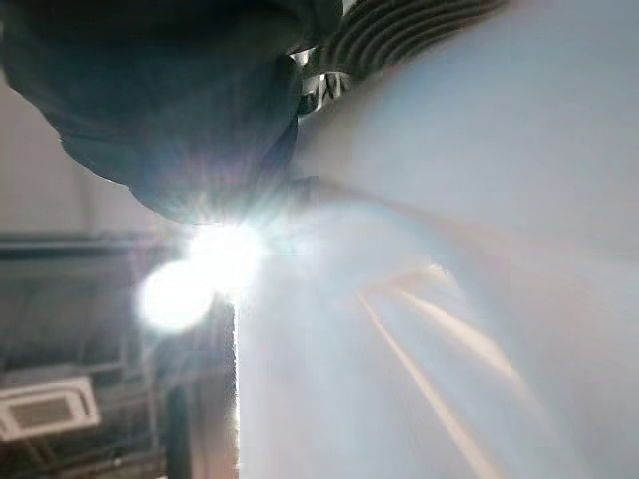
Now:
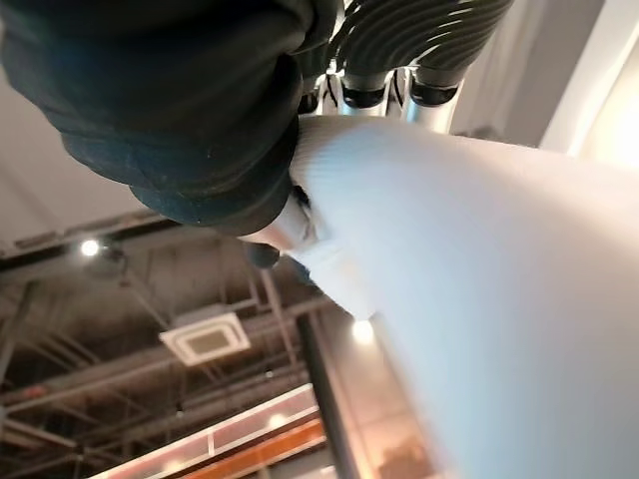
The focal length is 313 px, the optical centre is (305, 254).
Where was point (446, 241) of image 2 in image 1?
out of view
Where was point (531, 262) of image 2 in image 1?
out of view
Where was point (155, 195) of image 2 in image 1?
on the gripper
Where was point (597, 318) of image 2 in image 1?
out of view
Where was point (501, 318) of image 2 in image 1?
out of view
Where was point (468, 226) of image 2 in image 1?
out of view
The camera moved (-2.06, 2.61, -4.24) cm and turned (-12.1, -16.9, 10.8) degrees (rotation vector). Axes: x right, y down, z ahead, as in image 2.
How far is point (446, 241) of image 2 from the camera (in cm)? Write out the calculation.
Same point in image 1: out of view, so can't triangulate
Estimated depth ≈ 6.8 cm
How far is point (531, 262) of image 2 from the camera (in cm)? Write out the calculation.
Same point in image 1: out of view, so can't triangulate
Estimated depth ≈ 6.1 cm
